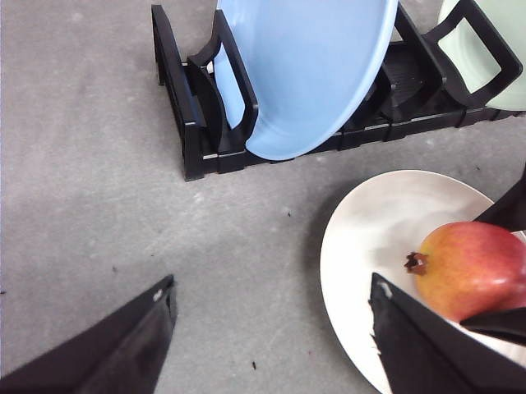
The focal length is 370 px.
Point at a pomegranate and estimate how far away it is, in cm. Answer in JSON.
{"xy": [472, 267], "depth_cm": 24.3}
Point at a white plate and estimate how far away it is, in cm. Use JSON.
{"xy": [378, 222], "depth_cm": 33.7}
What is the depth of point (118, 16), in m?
0.396
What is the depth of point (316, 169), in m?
0.361
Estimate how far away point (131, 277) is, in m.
0.283
